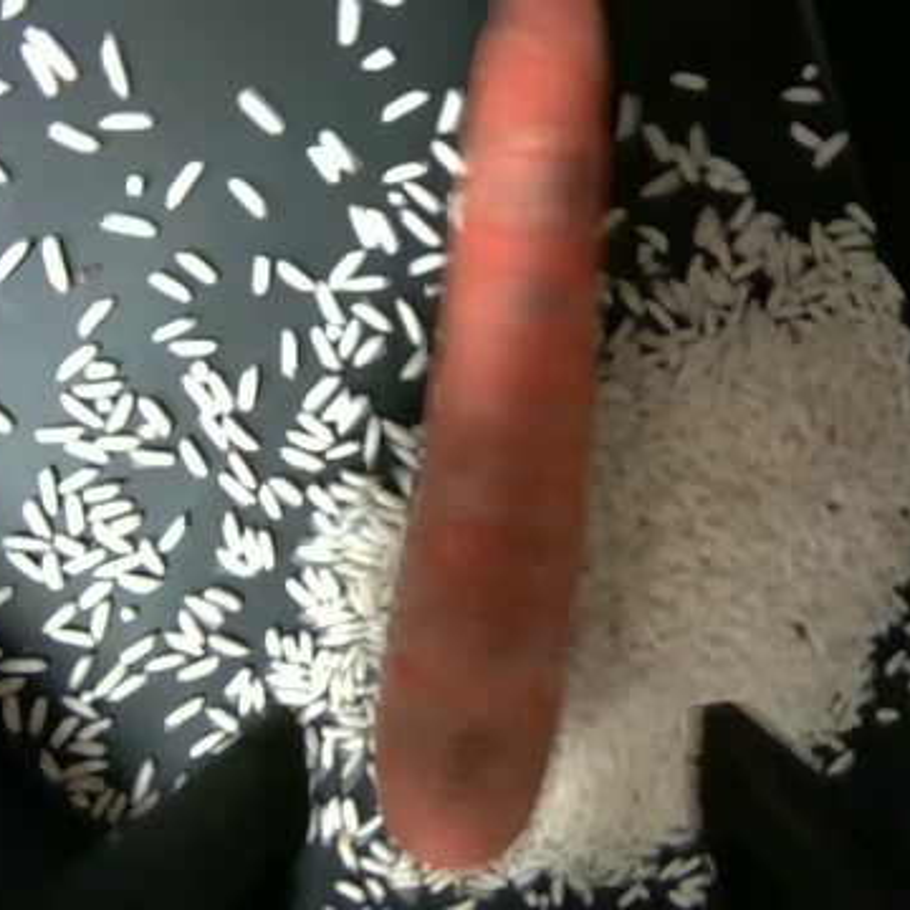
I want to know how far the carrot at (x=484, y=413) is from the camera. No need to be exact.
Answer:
4 in
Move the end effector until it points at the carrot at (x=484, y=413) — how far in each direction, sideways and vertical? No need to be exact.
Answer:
Left: 0 in, up: 1 in
